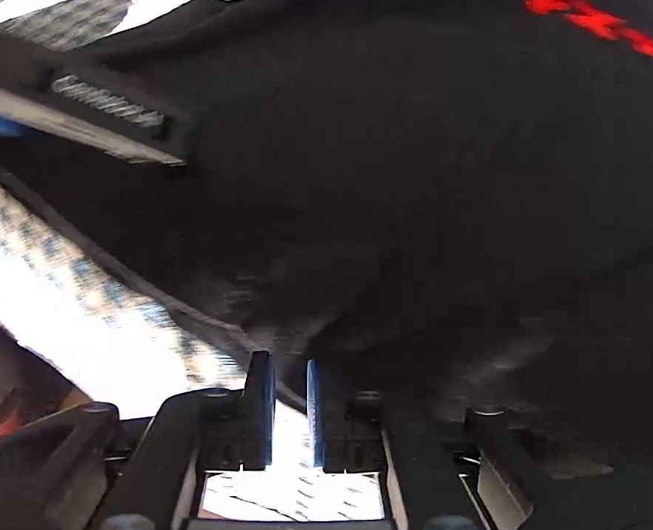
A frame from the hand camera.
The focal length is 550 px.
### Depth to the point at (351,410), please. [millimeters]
Estimated at 100 mm.

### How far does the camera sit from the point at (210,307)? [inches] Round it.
Approximately 8 in.

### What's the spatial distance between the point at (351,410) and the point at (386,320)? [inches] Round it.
4 in

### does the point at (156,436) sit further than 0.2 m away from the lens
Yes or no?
No

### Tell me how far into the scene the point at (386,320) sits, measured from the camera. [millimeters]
Close to 209 mm.

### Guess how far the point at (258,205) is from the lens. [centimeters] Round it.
Estimated at 24 cm.

